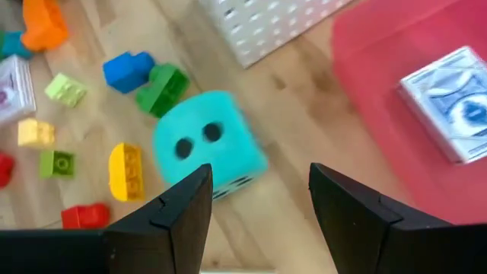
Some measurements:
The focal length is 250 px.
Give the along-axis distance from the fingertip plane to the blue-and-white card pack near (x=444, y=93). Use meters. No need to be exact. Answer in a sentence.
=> To be level with the blue-and-white card pack near (x=444, y=93), the gripper must still advance 0.13 meters.
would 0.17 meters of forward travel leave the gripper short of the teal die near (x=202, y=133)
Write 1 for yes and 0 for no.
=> 0
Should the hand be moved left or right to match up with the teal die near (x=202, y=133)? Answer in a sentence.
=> To bring the tool in line with the teal die near (x=202, y=133), nudge it left.
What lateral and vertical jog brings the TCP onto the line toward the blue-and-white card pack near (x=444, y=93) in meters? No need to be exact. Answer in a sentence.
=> To line the gripper up with the blue-and-white card pack near (x=444, y=93), it should move 0.17 meters to the right and 0.01 meters up.
